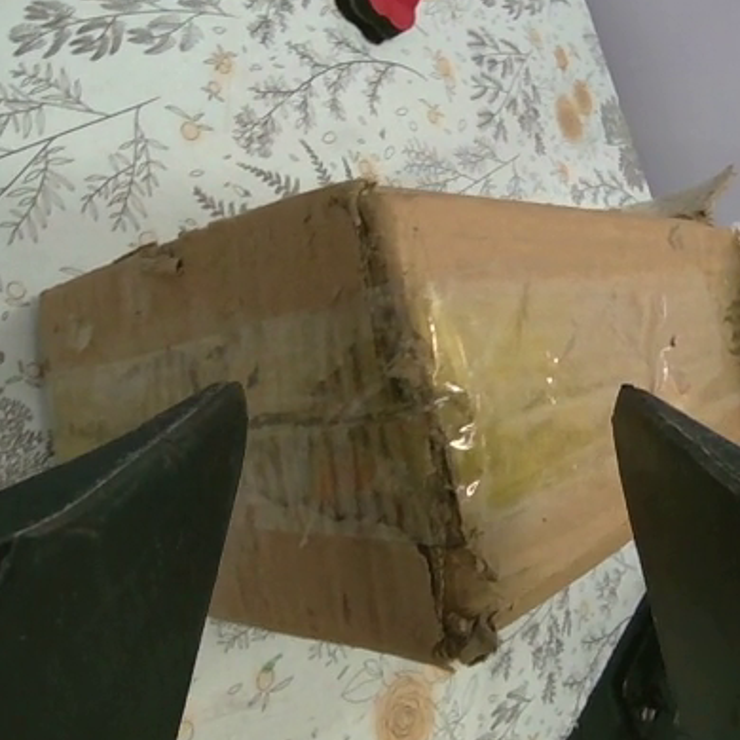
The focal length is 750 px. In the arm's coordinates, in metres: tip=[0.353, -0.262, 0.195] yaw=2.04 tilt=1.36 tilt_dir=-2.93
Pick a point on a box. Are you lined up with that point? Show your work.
Box: pixel (433, 351)
Spot straight below the gripper: (429, 402)
Error right in the picture ≈ -0.003 m
Error up in the picture ≈ 0.009 m
Picture right, in the arm's axes = (cos(yaw), sin(yaw)) = (cos(2.04), sin(2.04)) = (-0.452, 0.892)
Picture up, in the arm's axes = (-sin(yaw), cos(yaw)) = (-0.892, -0.452)
Move = error right × picture right + error up × picture up = -0.003 × (-0.452, 0.892) + 0.009 × (-0.892, -0.452) = (-0.007, -0.007) m
New position = tip + move = (0.353, -0.262) + (-0.007, -0.007) = (0.346, -0.269) m
Distance to move = √((-0.007)² + (-0.007)²) = 0.010 m
Lined up (within 0.02 m)? 0.010 < 0.02, so yes
